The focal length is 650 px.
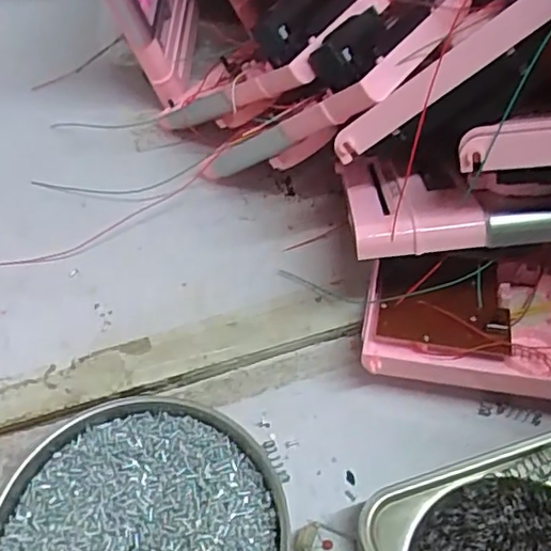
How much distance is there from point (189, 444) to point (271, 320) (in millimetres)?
93

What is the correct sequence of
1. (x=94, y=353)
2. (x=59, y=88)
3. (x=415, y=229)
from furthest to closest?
(x=59, y=88) > (x=94, y=353) > (x=415, y=229)

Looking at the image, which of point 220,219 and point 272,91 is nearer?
point 272,91

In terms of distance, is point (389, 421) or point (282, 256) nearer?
point (389, 421)

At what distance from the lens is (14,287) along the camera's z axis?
0.41 meters

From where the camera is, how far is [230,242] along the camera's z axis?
43.0 cm

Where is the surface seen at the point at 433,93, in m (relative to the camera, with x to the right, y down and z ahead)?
(0.078, -0.091, 0.321)

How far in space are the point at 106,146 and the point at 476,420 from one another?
0.33 meters

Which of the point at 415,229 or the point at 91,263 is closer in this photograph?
the point at 415,229

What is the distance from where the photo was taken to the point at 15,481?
318mm

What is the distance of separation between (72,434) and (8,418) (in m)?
0.04

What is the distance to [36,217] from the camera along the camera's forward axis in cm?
44.6

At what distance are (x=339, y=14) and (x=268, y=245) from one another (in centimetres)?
14.9

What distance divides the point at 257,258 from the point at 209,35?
24.4cm

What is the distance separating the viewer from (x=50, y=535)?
0.31 metres

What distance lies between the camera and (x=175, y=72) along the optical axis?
496 millimetres

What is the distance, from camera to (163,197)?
451 millimetres

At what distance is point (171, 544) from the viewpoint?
0.31 m

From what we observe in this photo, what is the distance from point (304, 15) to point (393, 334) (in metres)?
0.20

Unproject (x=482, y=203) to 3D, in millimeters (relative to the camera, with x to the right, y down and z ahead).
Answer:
(112, -39, 350)

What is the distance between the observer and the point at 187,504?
32.0cm

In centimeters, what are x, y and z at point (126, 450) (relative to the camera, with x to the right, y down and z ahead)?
(-7.7, 9.0, 33.3)

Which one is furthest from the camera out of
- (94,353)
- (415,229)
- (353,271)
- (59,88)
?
(59,88)
